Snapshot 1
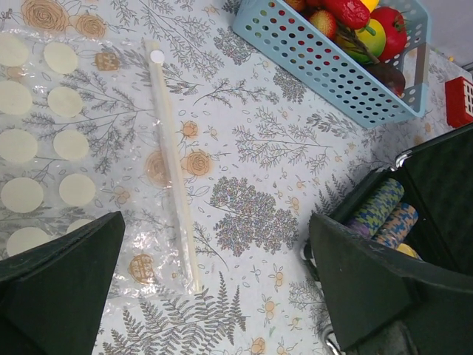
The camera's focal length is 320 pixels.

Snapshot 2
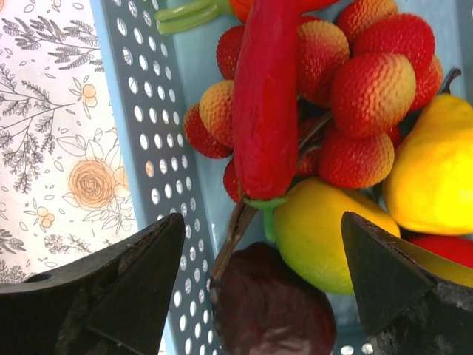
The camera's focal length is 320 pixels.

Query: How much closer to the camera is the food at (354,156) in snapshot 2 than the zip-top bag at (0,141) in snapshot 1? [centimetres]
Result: 10.0cm
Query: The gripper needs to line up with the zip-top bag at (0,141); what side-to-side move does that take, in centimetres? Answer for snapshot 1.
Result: 17.9cm to the left
